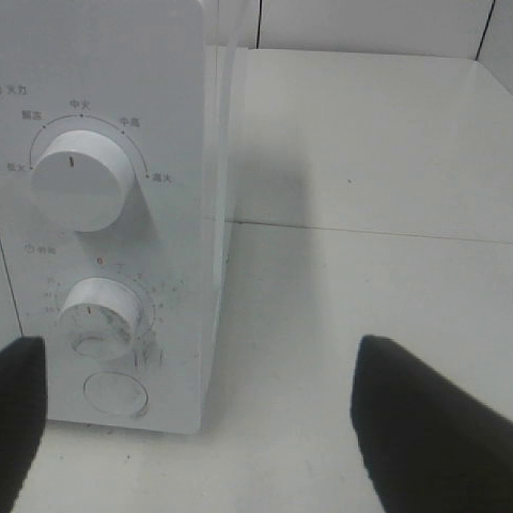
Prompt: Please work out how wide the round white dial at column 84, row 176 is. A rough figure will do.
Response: 3 centimeters

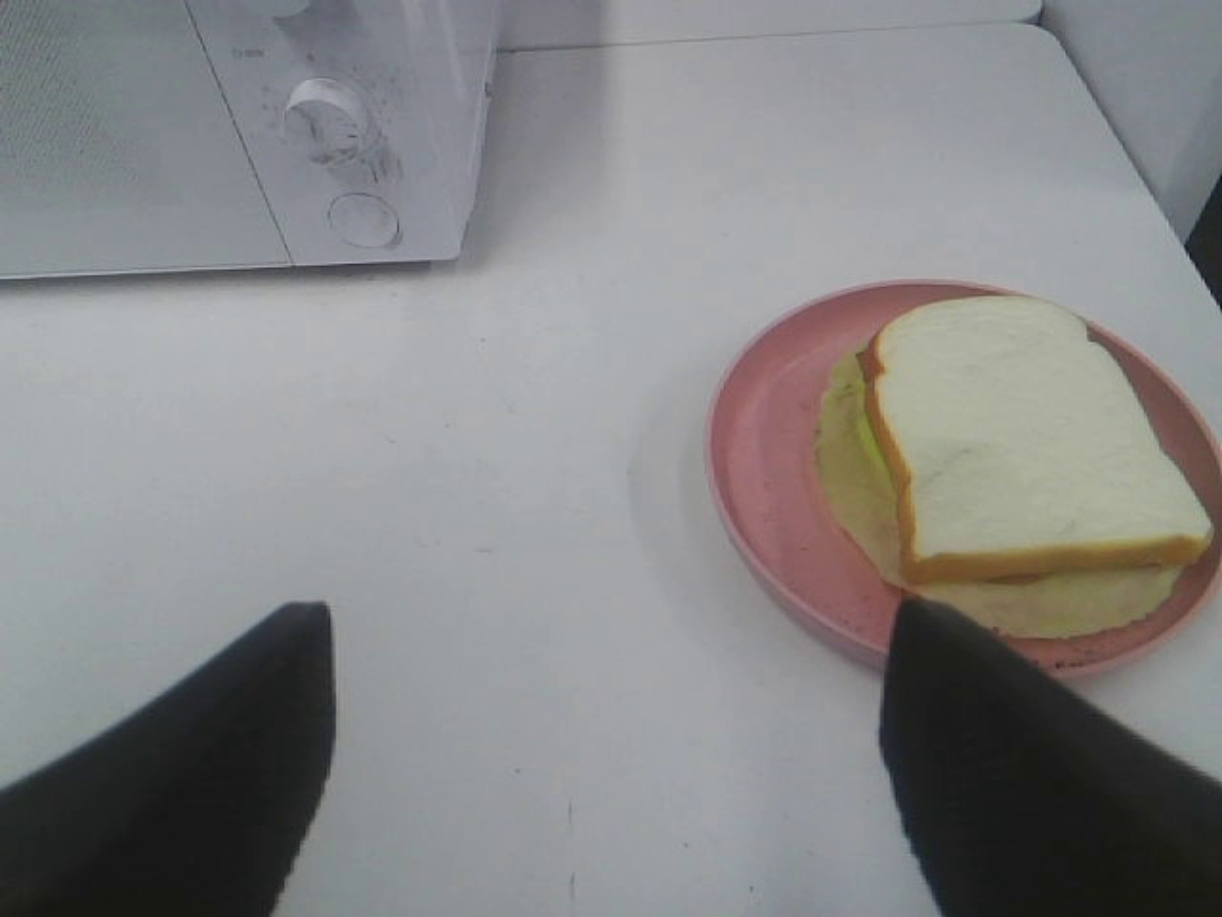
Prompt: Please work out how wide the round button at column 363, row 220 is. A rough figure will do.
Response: 4 centimeters

